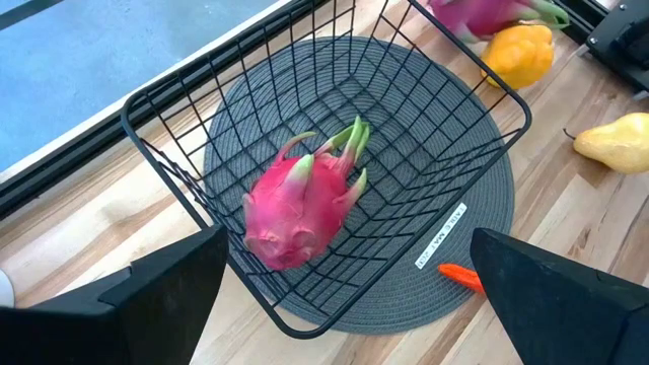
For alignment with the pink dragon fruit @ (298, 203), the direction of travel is left.
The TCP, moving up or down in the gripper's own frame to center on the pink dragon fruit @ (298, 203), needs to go 5.2 cm down.
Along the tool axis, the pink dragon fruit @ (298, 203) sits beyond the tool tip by 15.5 cm.
